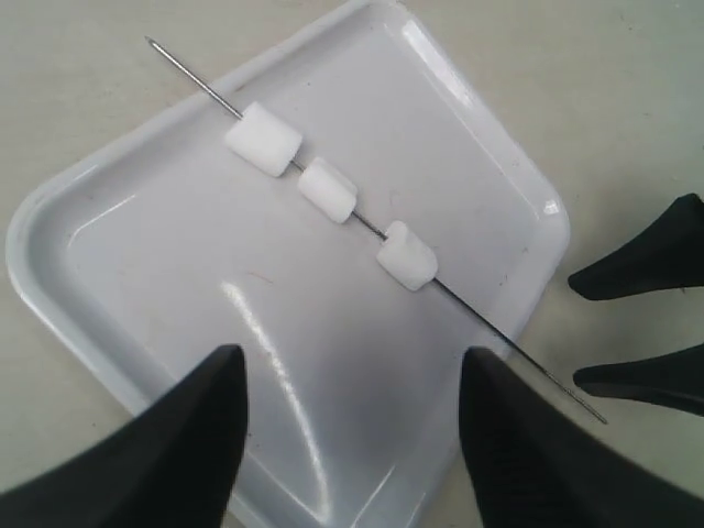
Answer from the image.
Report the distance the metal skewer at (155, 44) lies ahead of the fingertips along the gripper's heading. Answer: 0.159 meters
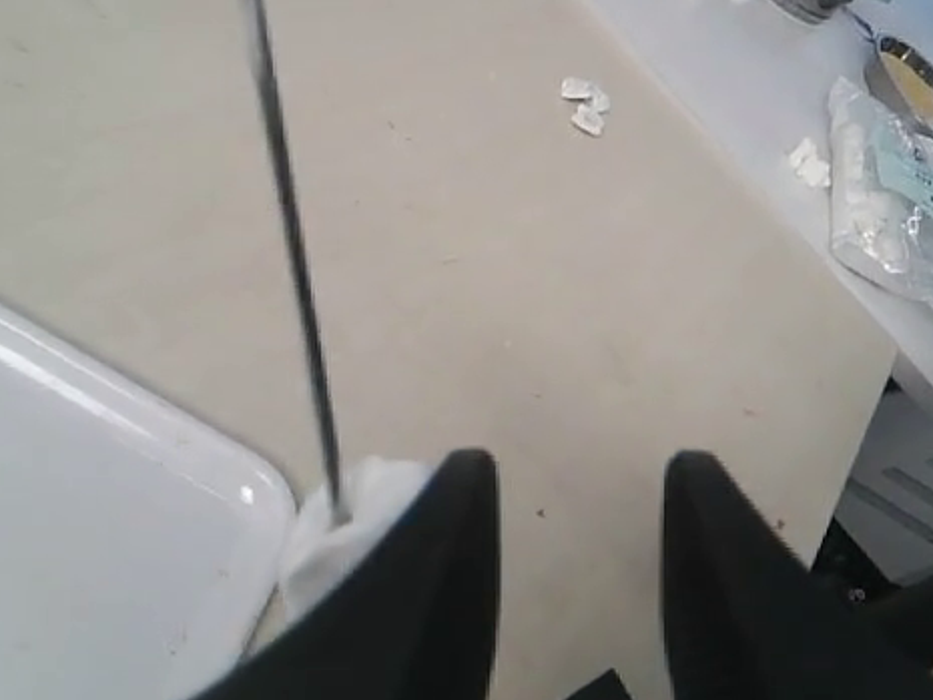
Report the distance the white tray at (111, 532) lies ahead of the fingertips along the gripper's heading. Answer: 0.216 meters
